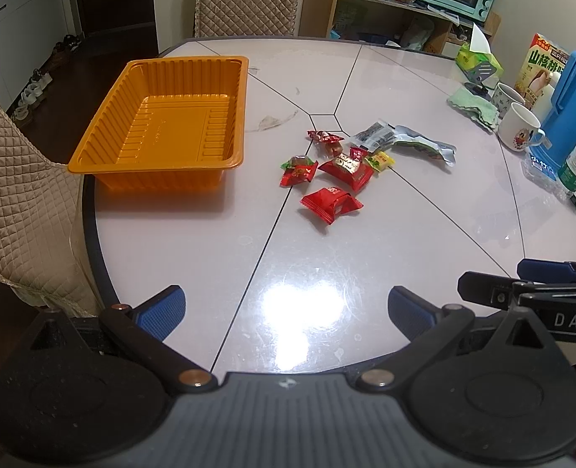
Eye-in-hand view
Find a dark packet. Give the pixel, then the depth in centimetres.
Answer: [374, 134], 44.7 cm
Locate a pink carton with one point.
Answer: This image doesn't seem to have a pink carton in it.
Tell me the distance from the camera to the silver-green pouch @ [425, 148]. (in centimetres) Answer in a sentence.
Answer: The depth at the silver-green pouch @ [425, 148] is 45.6 cm.
